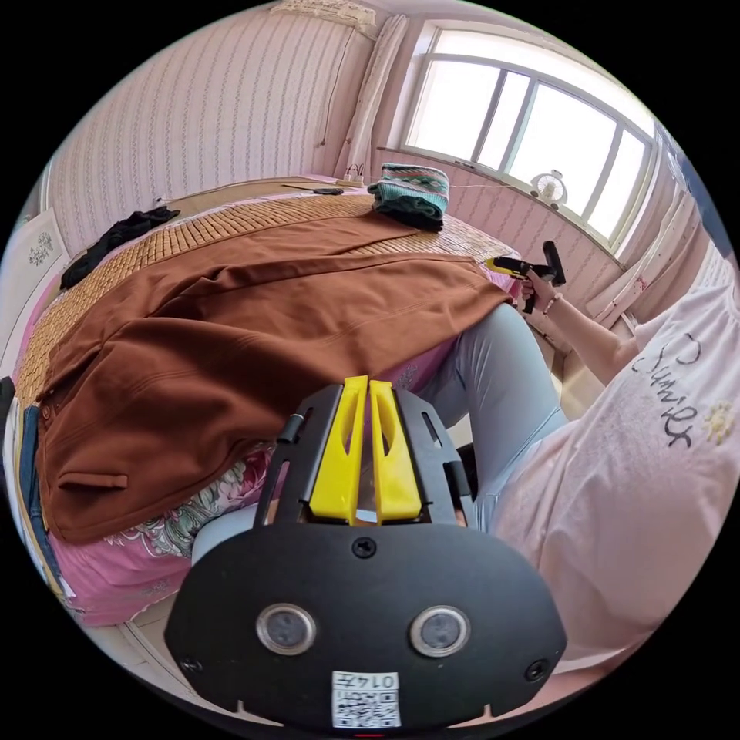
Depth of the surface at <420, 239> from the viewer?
approximately 665 millimetres
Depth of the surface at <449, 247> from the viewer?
approximately 681 millimetres
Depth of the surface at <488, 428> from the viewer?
approximately 425 millimetres
